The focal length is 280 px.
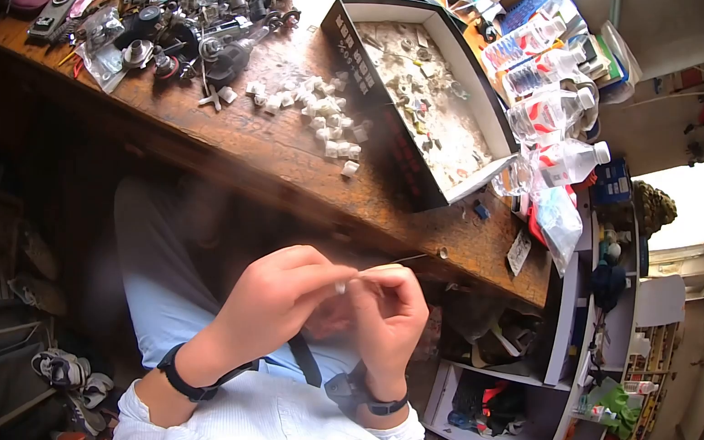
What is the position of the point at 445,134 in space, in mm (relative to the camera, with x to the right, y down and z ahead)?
(149, -134, 413)

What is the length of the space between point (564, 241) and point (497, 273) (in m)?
0.215

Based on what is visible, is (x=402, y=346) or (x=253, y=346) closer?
(x=253, y=346)

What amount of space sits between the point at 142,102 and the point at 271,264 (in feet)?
0.747

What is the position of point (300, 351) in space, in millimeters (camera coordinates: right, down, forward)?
(-99, 256, 496)

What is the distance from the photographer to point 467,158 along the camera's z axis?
1.418ft

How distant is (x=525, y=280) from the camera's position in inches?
19.75

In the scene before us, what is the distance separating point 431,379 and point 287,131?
1.550 m

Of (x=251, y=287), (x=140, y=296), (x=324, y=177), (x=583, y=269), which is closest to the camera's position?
(x=251, y=287)

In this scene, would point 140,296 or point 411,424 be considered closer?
point 411,424

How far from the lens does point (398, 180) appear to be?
35.6 centimetres

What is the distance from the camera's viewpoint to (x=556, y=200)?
0.458 m

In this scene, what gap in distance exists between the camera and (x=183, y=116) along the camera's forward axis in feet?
0.798

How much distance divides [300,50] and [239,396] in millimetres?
459

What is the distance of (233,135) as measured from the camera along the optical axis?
0.882 ft

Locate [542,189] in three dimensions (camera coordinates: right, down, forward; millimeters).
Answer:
(372, -57, 453)

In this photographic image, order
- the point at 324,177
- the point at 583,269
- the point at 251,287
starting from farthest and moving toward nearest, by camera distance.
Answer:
the point at 583,269
the point at 324,177
the point at 251,287

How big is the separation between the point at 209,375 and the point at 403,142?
1.051 feet

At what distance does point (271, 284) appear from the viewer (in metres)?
0.202

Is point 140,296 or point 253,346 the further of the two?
point 140,296

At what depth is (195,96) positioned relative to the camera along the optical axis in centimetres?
25.0

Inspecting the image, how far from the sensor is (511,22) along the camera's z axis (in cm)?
59.8

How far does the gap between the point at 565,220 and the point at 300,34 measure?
609mm
